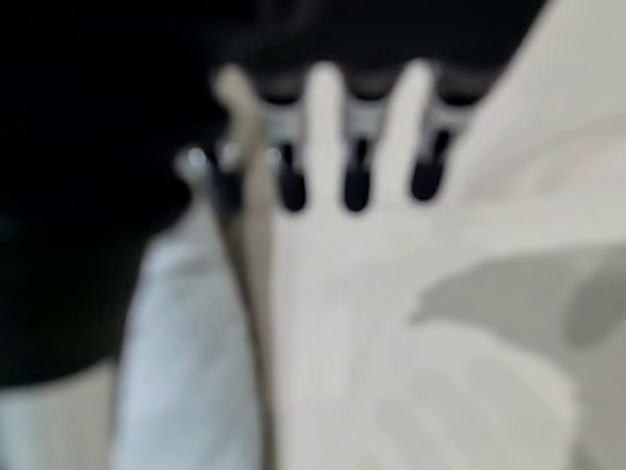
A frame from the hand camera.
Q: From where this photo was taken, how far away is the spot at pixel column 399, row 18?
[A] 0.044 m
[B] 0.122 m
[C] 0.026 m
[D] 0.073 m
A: [D] 0.073 m
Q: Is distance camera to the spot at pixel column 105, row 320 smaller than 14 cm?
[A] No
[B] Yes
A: [B] Yes
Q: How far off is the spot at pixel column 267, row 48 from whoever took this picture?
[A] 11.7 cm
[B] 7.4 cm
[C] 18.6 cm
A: [B] 7.4 cm
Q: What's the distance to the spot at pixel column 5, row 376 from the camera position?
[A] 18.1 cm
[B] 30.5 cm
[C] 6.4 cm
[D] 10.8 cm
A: [C] 6.4 cm
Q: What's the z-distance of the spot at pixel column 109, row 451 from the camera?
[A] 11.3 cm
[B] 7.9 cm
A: [B] 7.9 cm
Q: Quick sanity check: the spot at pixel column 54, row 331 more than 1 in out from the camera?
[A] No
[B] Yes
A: [B] Yes
